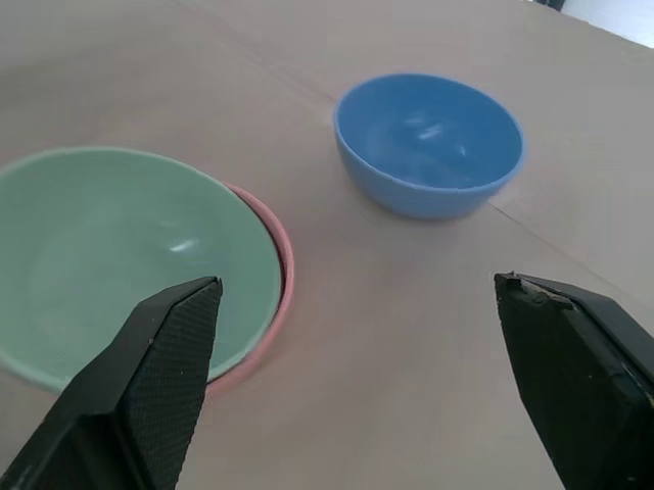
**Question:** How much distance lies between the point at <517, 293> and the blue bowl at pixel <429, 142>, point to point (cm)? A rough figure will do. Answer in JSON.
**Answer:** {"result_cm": 27}

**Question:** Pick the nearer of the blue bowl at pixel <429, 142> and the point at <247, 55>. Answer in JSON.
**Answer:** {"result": "blue bowl at pixel <429, 142>"}

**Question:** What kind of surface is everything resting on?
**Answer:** Everything rests on a plain, light beige surface with a faint seam or crease running across it.

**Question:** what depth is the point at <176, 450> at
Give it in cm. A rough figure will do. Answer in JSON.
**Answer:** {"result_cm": 7}

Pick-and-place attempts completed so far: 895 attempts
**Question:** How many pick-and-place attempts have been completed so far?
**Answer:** So far, 895 attempts have been completed.

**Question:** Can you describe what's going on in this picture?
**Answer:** A pale green bowl sits in or on a pink one at the left, with a smaller blue bowl standing apart from them toward the upper right. Two black gripper fingers reach in from the lower corners, open and not holding anything.

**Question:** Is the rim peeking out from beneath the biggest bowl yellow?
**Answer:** No, it's pink.

